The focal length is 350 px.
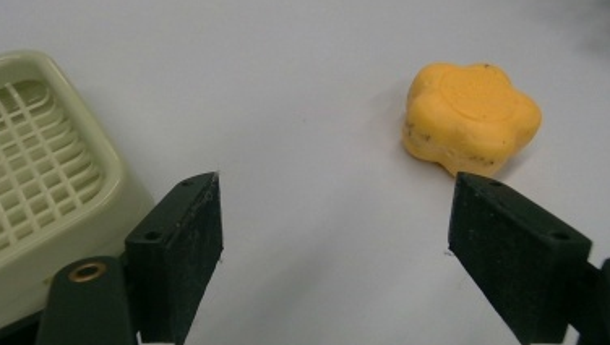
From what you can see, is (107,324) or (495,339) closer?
(107,324)

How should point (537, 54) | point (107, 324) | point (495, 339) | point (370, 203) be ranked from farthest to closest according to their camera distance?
point (537, 54)
point (370, 203)
point (495, 339)
point (107, 324)

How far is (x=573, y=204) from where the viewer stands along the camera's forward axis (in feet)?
0.581

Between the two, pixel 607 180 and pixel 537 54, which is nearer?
pixel 607 180

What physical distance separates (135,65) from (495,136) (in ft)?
0.695

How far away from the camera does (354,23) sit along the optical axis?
0.854 feet

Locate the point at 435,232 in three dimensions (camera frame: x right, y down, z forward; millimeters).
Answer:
(61, 28, 165)

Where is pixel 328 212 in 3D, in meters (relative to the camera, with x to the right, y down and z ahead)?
(0.011, 0.019, 0.168)

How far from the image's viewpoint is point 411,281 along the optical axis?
15.1cm

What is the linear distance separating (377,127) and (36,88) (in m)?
0.186

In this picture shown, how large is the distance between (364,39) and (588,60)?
0.508 ft

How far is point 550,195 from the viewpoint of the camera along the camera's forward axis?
180 mm

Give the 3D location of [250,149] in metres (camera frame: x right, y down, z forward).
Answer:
(-0.029, -0.012, 0.188)

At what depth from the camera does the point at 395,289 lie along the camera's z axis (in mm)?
149

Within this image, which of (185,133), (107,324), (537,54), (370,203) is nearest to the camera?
(107,324)

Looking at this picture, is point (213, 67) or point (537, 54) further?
point (537, 54)

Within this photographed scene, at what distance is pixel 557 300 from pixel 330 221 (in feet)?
0.343

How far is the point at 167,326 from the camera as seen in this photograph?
6.9cm

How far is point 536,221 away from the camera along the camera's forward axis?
0.073 m

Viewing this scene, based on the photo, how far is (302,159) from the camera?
18.6 cm

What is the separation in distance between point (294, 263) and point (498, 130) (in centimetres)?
10.8

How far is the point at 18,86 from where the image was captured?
0.596 feet

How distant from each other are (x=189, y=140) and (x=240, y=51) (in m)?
0.082
